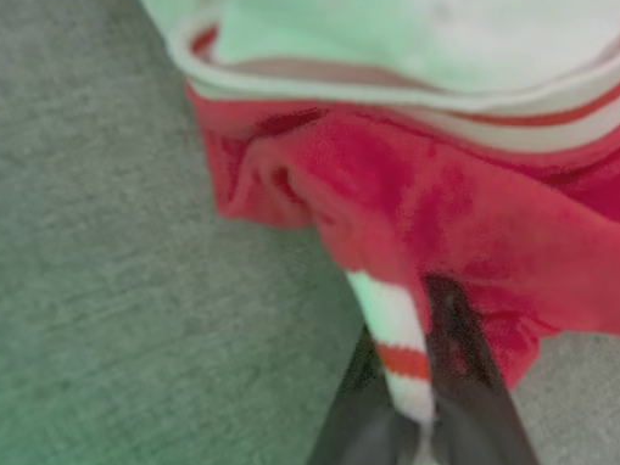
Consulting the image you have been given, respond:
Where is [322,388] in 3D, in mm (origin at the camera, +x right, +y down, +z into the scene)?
(3, 27, 108)

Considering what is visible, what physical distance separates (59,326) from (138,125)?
0.033 metres

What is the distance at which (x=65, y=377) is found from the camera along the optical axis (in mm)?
100

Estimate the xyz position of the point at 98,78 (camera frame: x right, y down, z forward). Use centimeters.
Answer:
(-3.3, -2.5, 10.3)

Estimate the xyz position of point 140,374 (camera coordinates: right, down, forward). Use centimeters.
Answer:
(-2.6, 2.2, 10.2)

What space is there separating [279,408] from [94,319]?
0.033 meters

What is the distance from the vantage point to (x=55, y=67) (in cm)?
10.2

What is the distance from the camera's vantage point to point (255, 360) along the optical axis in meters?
0.106

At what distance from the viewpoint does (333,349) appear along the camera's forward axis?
0.108 metres

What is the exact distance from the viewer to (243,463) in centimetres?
10.5

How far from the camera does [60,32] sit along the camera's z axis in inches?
4.02

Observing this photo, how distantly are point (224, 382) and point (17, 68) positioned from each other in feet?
0.194

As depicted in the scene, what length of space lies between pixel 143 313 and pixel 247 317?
1.6 cm

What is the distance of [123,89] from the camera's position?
0.339ft

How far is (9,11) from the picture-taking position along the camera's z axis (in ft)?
0.331

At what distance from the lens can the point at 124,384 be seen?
3.99 inches

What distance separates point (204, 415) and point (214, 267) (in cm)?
2.4
